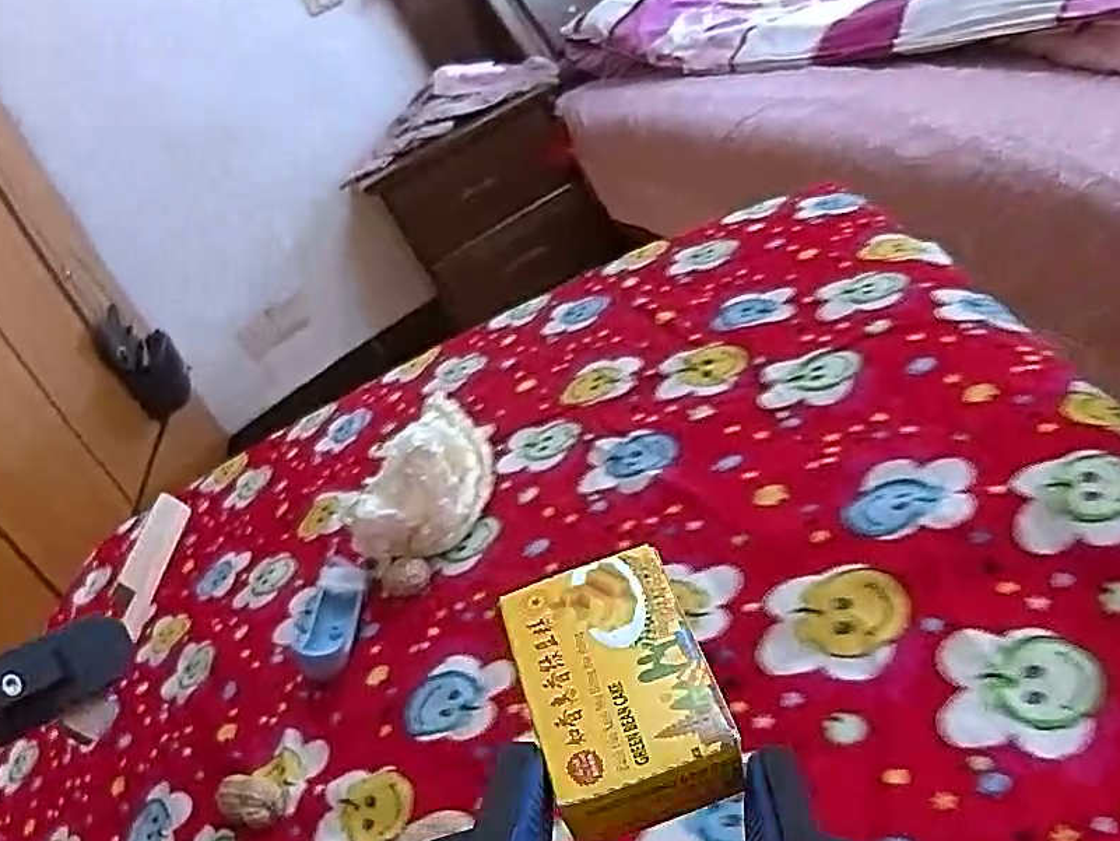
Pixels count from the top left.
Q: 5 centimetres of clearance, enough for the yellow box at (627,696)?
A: Yep
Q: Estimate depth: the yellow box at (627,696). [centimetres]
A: Depth: 12.1 centimetres.
